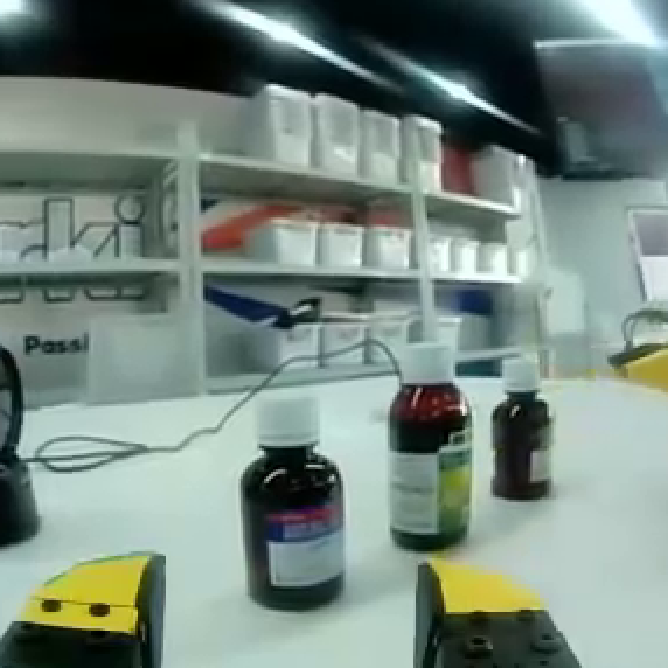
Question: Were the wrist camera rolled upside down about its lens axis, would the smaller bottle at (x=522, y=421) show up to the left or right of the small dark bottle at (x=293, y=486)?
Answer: left

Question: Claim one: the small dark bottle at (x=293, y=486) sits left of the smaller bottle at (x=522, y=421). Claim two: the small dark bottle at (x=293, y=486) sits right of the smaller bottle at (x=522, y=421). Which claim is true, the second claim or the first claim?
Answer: the first claim

